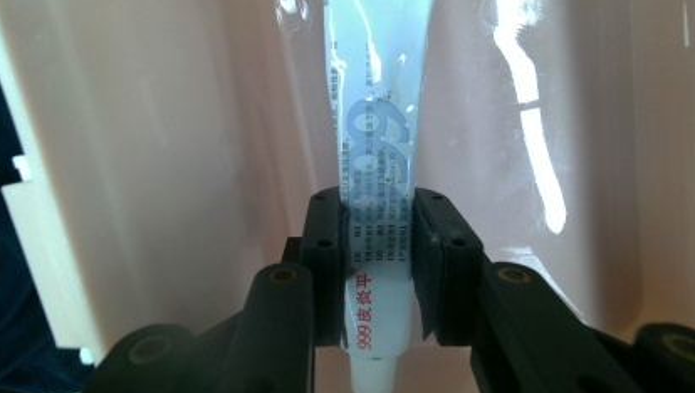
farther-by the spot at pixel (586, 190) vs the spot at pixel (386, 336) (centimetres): 5
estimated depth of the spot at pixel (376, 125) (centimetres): 9
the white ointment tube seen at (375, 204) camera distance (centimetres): 9
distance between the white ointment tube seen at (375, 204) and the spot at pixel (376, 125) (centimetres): 2
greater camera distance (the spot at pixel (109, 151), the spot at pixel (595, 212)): spot at pixel (595, 212)
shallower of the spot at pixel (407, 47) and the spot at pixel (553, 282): spot at pixel (407, 47)
